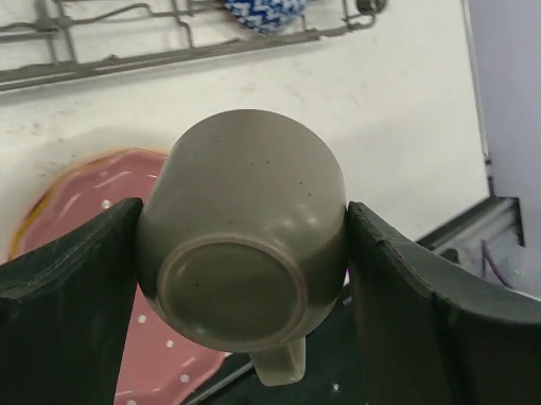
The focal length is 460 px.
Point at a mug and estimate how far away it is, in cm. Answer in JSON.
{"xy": [239, 241], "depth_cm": 10.8}
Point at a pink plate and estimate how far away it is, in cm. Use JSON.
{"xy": [168, 364], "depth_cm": 36.2}
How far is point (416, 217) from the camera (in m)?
0.641
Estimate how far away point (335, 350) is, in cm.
54.7
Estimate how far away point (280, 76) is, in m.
0.497
